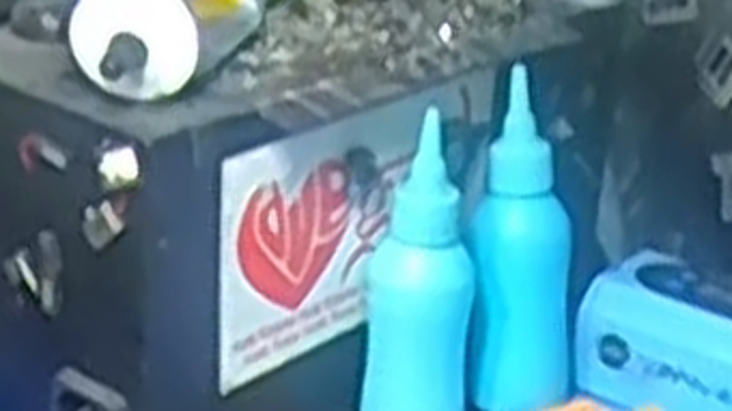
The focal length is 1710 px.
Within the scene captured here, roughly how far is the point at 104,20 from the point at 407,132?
0.107 metres

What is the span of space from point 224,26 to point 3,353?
12.6 centimetres

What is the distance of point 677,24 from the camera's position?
35.12 inches

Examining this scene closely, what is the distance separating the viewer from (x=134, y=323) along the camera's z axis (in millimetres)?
504

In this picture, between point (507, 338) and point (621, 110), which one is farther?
point (621, 110)

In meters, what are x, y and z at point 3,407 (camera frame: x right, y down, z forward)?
(-0.116, 0.065, 0.551)

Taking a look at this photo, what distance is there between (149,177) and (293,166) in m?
0.055

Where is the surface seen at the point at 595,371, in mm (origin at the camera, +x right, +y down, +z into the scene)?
(82, 59, 609)

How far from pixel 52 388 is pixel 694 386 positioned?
0.719ft

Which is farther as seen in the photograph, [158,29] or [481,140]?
[481,140]

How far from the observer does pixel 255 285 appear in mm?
529

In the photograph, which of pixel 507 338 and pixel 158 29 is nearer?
pixel 158 29

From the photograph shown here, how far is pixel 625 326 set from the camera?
603 mm

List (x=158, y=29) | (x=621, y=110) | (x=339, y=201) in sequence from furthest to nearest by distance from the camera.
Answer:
(x=621, y=110)
(x=339, y=201)
(x=158, y=29)

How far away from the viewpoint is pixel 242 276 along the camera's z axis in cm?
52.2

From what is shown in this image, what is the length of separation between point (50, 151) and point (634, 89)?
46.3 centimetres

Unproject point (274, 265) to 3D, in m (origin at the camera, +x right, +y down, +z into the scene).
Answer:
(-0.028, 0.019, 0.534)

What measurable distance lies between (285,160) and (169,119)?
0.138ft

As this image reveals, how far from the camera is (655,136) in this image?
91.0 centimetres

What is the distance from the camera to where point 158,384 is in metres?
0.517

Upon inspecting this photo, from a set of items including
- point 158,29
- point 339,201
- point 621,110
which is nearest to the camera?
point 158,29

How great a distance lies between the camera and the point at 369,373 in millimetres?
570

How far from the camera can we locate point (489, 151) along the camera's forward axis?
1.908ft
